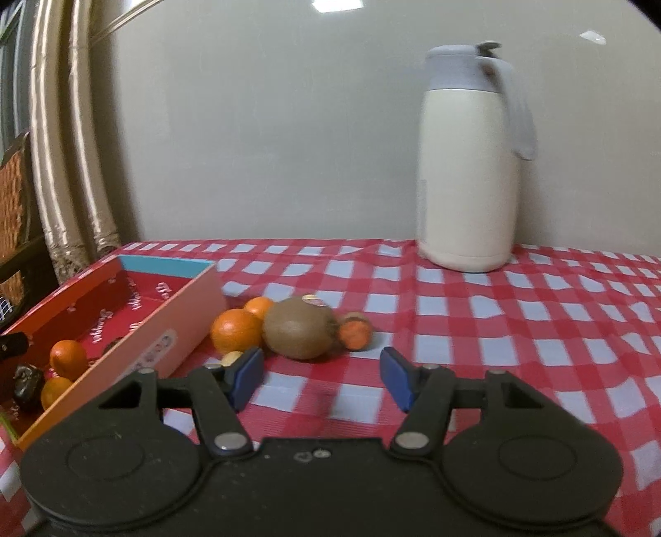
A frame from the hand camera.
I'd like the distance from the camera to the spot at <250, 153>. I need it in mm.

around 479 mm

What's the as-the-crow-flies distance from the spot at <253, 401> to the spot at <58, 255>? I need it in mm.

around 662 mm

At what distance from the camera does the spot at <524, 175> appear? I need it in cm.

around 36.8 cm

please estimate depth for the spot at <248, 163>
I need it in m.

around 0.489 m

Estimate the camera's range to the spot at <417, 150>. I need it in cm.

around 40.7 cm

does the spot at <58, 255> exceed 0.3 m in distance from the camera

yes

